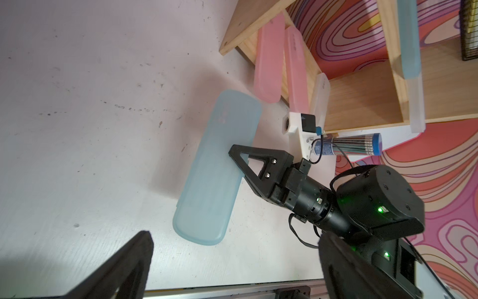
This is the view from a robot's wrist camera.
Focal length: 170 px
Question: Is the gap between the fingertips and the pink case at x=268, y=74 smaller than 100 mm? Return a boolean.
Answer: False

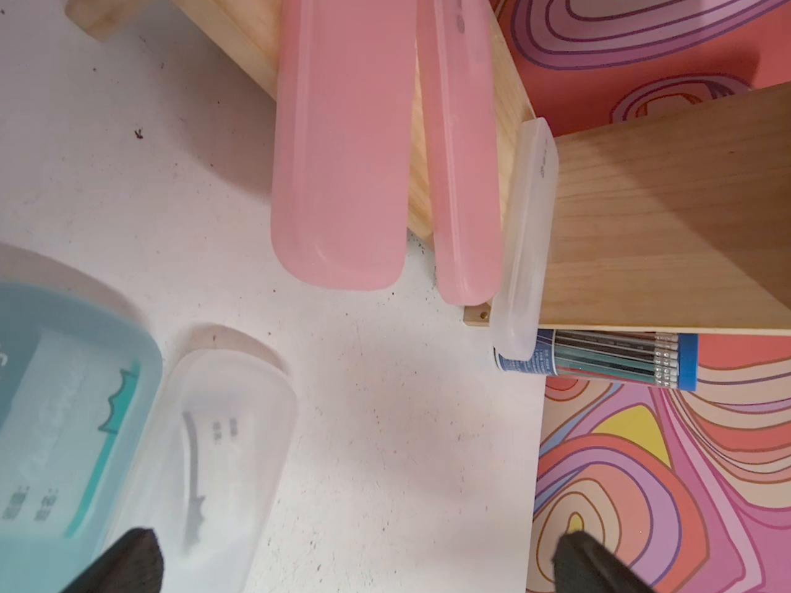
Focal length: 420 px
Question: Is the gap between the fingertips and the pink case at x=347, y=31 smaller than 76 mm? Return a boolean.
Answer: False

